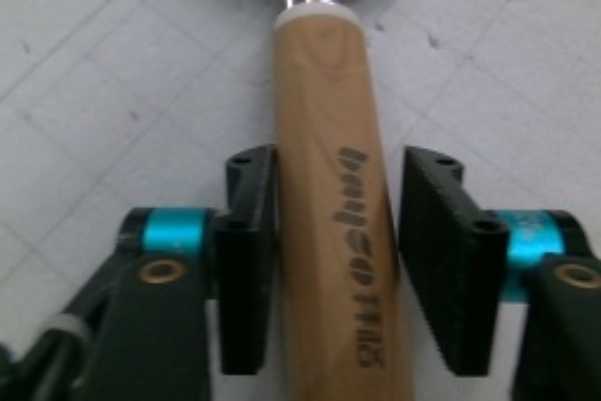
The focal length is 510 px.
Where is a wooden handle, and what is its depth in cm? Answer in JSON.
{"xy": [347, 333], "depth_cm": 7.8}
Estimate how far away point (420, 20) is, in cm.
13.1
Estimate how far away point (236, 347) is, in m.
0.07
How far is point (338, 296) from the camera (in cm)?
8.0
